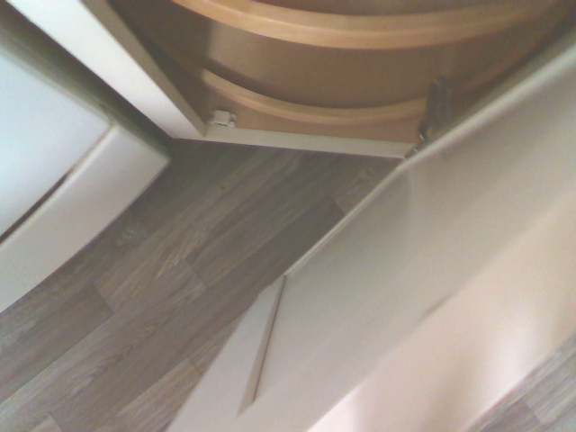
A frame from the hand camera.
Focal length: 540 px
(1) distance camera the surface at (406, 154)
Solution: 82 centimeters or so.
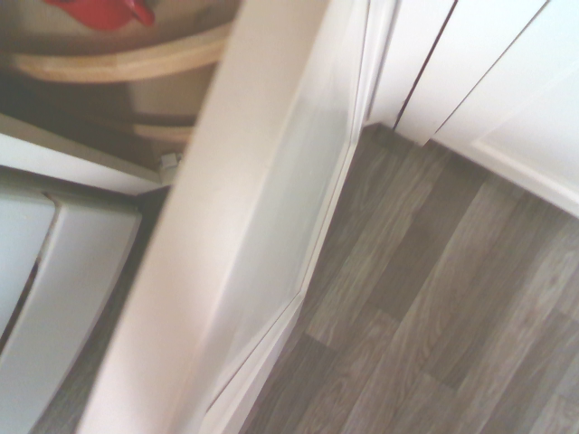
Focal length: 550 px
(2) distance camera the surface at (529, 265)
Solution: 89 centimeters or so.
